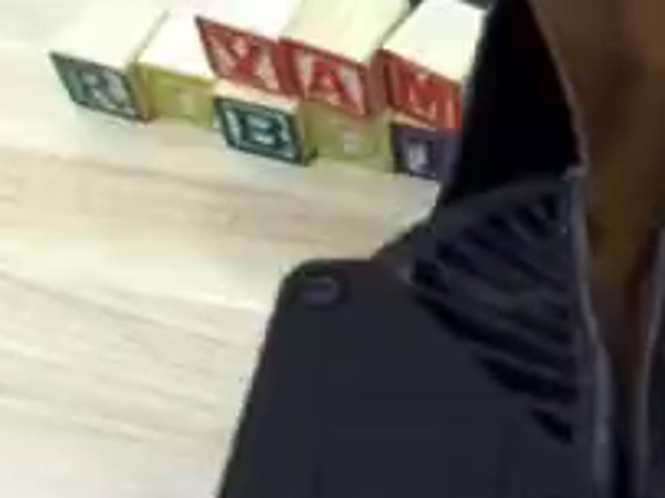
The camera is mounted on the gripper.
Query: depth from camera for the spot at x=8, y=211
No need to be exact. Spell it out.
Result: Seventeen inches.
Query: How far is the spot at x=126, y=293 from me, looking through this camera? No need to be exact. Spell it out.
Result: Sixteen inches.
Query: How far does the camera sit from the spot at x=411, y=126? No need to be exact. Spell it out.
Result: Fifteen inches.
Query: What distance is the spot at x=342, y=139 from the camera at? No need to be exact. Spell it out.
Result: Sixteen inches.
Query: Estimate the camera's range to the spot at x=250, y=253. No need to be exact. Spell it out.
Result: Sixteen inches.
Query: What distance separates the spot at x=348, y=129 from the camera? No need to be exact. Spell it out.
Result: Sixteen inches.
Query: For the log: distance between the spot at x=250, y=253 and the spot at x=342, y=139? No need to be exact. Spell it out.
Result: Two inches.
